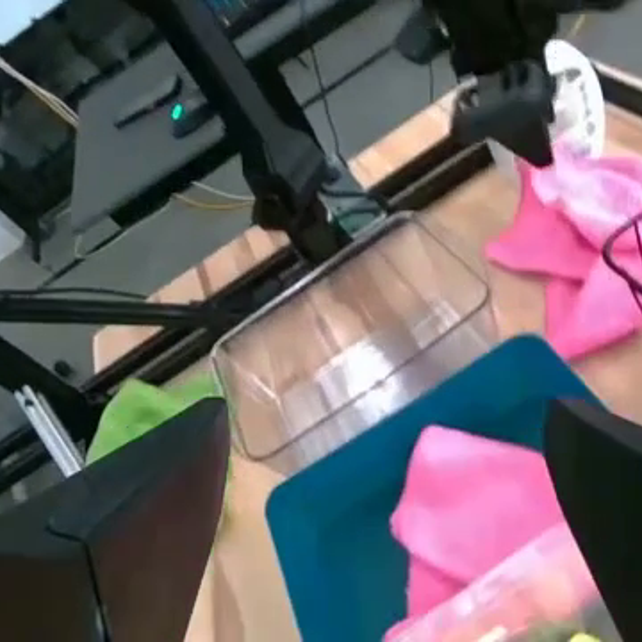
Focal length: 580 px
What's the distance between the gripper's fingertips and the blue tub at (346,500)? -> about 409 mm
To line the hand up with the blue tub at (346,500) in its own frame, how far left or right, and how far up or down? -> left: 4 mm and down: 260 mm
